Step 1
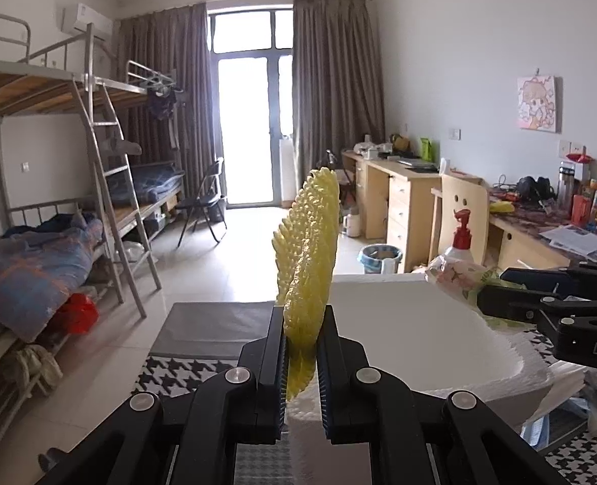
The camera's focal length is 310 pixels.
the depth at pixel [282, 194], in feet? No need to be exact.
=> 13 ft
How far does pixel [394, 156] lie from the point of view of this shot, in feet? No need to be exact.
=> 9 ft
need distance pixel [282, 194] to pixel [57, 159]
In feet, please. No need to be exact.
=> 9 ft
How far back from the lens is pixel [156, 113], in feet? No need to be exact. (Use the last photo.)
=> 8 ft
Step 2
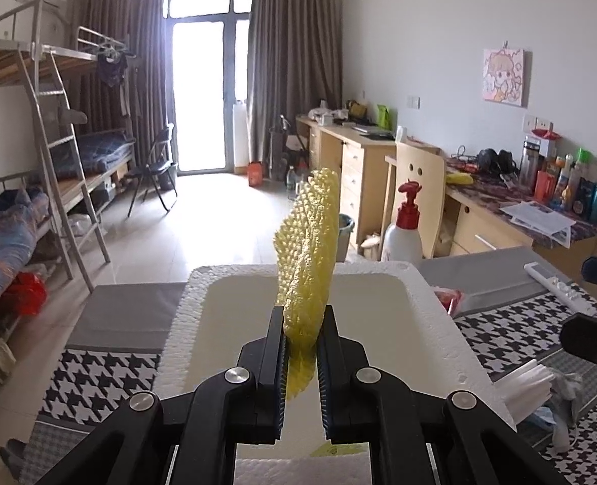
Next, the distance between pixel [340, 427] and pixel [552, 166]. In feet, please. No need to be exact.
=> 5 ft
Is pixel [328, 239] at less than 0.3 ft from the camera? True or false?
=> false
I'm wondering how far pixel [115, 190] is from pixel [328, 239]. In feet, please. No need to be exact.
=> 11 ft
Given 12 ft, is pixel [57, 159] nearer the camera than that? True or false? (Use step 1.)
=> true
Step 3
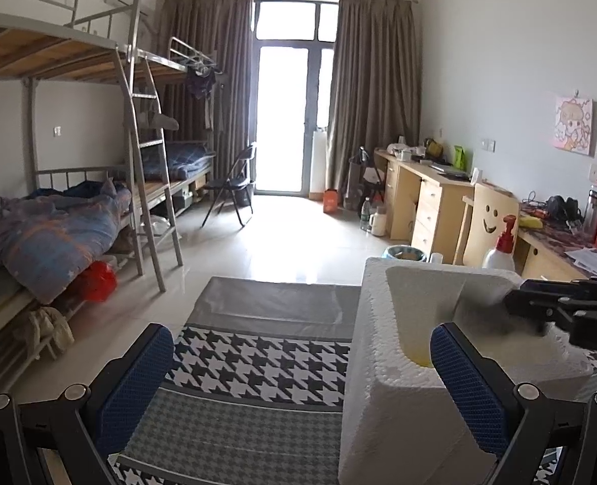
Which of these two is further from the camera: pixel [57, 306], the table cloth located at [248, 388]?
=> pixel [57, 306]
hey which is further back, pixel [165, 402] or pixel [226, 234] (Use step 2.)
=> pixel [226, 234]
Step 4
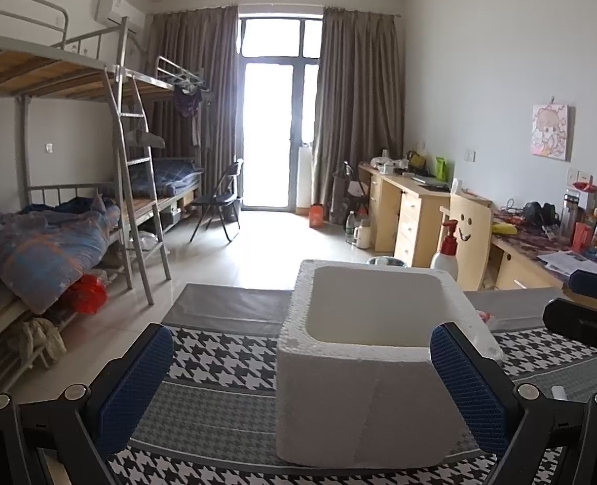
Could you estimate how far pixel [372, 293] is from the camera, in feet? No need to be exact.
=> 1 ft
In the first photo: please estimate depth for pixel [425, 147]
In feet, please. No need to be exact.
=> 8 ft
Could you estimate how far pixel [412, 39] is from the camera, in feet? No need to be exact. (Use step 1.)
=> 8 ft
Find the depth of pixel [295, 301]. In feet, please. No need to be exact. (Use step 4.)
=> 1 ft
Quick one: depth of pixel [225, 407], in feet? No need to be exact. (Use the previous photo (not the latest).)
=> 1 ft
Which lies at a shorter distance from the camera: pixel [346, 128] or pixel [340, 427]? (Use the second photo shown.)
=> pixel [340, 427]
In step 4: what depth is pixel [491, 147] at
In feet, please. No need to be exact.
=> 6 ft
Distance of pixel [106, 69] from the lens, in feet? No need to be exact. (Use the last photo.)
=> 4 ft
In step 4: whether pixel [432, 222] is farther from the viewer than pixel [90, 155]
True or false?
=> false
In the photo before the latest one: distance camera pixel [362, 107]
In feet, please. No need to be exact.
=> 11 ft
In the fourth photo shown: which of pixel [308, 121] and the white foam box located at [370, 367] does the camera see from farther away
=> pixel [308, 121]
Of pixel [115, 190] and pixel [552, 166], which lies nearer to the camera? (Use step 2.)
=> pixel [552, 166]
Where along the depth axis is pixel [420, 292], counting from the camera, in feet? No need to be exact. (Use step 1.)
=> 1 ft
